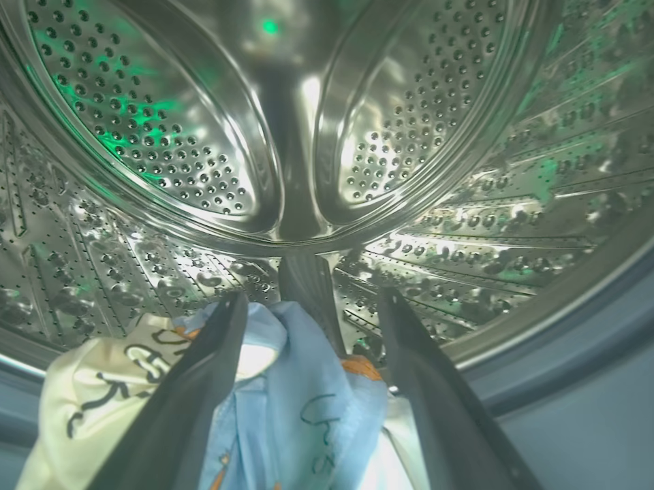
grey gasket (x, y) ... 634,307
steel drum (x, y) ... 158,135
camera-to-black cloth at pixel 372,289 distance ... Not in view
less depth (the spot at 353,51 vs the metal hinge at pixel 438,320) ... Not in this picture
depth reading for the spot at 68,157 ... 327 millimetres
